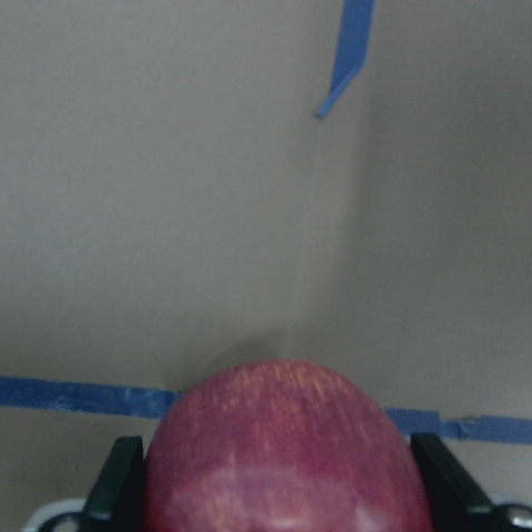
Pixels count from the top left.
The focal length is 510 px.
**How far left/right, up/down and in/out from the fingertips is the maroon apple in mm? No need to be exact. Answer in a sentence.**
I'd say 3 mm left, 21 mm up and 41 mm back.

